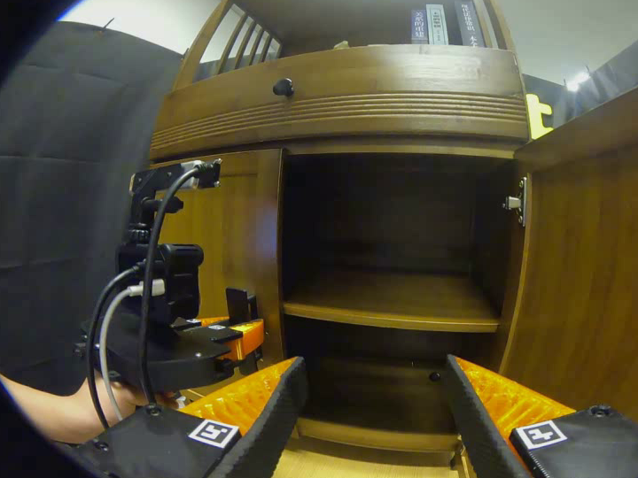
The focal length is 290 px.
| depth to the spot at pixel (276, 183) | 32 cm |
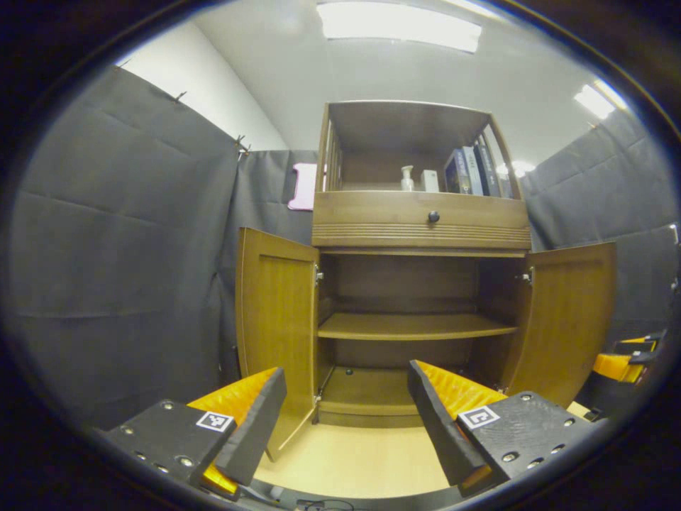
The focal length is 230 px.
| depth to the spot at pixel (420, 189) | 93 cm |
